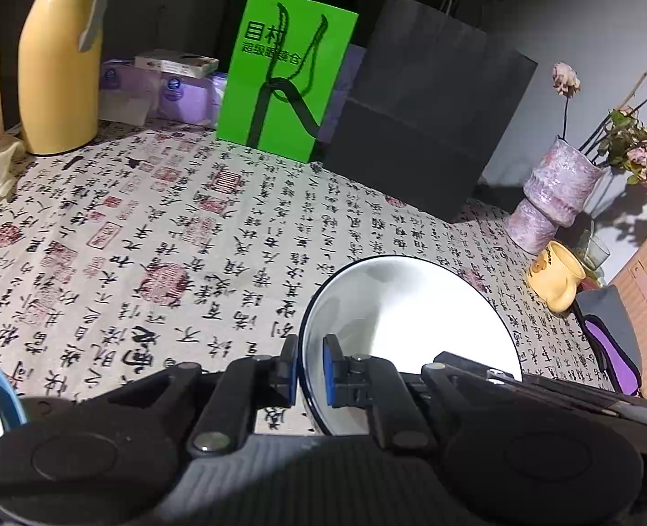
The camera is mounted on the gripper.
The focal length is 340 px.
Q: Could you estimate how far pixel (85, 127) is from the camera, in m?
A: about 0.406 m
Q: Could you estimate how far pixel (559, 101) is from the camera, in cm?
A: about 100.0 cm
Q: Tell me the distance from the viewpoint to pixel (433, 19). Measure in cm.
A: about 40.4 cm
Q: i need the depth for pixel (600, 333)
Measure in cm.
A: about 43.9 cm
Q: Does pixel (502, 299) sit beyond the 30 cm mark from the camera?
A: yes
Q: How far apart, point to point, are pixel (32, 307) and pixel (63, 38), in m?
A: about 0.358 m
